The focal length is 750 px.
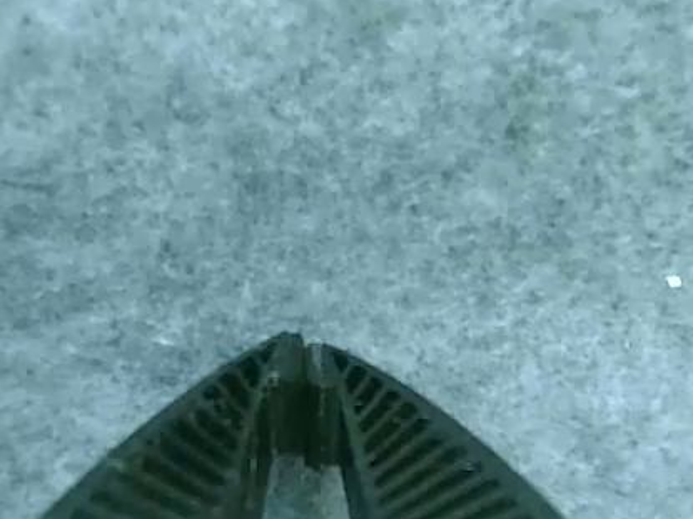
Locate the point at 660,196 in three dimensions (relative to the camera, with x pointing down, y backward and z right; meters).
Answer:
(-0.011, -0.134, 0.057)

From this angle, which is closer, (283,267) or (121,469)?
(121,469)

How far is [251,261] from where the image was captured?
0.134 meters

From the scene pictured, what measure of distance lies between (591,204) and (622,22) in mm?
33

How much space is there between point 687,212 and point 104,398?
108 millimetres

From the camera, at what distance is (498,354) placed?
5.36 inches

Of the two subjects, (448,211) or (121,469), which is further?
(448,211)

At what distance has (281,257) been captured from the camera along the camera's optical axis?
0.134 m

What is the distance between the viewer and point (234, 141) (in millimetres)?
132

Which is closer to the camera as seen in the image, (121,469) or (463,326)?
(121,469)

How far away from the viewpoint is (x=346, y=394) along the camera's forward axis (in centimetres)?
11.7

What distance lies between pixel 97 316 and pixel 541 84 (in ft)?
0.288

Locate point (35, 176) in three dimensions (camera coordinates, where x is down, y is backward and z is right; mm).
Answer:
(-14, -131, -53)

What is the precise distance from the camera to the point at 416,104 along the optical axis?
0.435ft

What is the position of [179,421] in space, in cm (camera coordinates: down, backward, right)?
(2.2, -10.8, -2.3)

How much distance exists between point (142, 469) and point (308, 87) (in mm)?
69

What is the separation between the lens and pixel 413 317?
5.32 inches

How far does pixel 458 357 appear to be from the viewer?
0.136 m

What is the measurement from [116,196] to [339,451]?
2.27 inches

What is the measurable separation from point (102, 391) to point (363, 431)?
5.0 centimetres

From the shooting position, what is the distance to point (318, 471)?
0.435ft
